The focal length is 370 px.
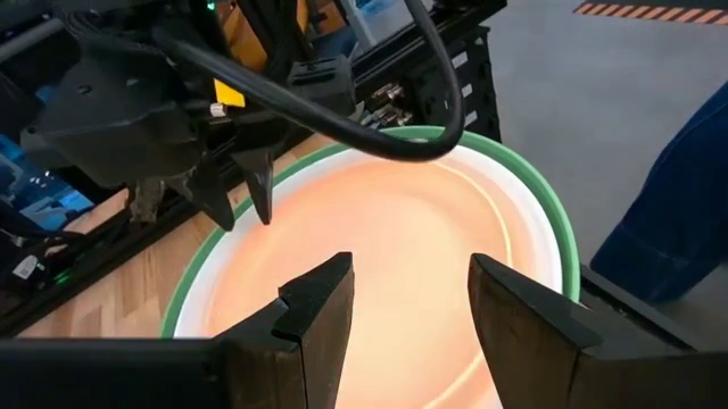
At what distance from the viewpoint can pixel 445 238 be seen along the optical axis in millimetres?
237

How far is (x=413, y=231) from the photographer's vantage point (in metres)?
0.253

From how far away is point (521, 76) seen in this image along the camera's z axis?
1557 mm

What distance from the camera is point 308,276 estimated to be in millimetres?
88

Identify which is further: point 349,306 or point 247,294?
point 247,294

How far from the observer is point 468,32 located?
442 millimetres

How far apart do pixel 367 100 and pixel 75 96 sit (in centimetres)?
32.7

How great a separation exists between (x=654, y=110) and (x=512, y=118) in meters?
0.434

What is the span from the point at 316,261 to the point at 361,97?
228 mm

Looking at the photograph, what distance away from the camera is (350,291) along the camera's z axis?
99 millimetres

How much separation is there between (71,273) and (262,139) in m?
0.311

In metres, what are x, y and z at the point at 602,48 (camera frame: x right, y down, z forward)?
(0.960, -0.655, 1.488)

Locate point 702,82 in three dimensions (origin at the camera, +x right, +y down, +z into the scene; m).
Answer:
(1.081, -0.407, 1.176)

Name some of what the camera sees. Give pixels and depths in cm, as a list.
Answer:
- tan plate [387,261]: 24.7 cm
- white plate [518,245]: 19.1 cm

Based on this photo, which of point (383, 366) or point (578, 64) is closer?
point (383, 366)

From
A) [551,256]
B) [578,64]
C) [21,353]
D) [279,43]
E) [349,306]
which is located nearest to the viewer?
[21,353]

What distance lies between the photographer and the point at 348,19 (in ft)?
3.460

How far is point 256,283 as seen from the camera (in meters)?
0.260
